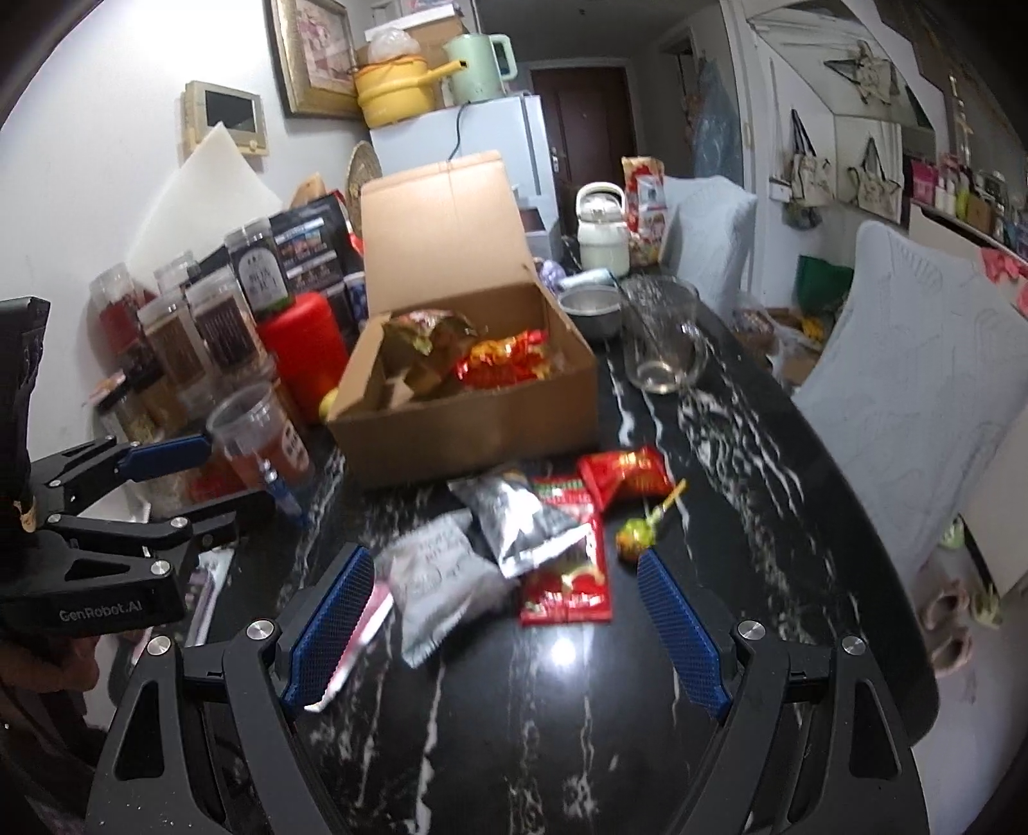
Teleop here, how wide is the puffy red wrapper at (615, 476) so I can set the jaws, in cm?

4.0cm

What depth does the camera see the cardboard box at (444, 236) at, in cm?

49.7cm

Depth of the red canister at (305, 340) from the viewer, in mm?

412mm

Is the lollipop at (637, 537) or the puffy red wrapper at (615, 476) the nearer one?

the lollipop

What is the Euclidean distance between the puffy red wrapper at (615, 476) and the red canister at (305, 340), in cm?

36.9cm

